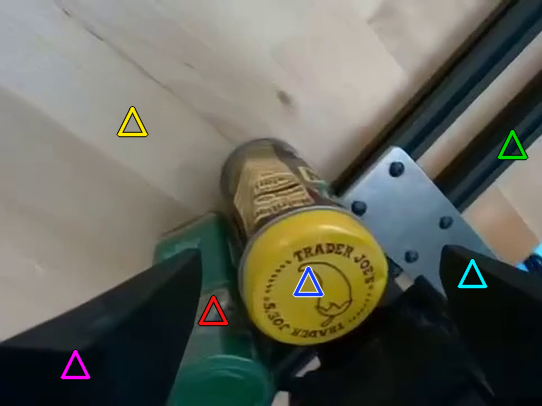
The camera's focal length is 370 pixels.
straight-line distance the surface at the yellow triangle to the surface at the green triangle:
223mm
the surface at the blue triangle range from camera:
122mm
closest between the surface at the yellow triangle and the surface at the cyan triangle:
The surface at the cyan triangle
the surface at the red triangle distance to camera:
145mm
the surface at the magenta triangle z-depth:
55mm
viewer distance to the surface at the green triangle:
221mm
